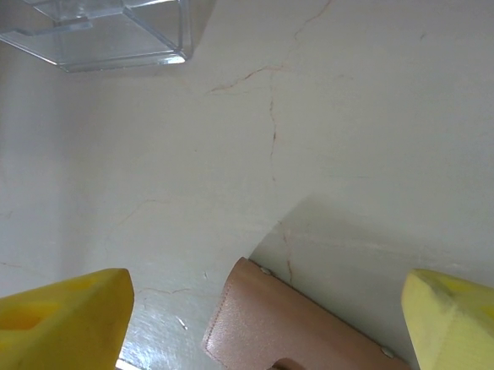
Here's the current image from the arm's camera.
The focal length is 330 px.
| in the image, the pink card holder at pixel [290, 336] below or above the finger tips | Below. |
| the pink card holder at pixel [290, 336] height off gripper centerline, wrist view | Down: 9 centimetres. |
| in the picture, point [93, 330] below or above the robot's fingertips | Below. |
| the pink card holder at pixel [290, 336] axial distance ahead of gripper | 5 centimetres. |
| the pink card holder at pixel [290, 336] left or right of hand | Right. |
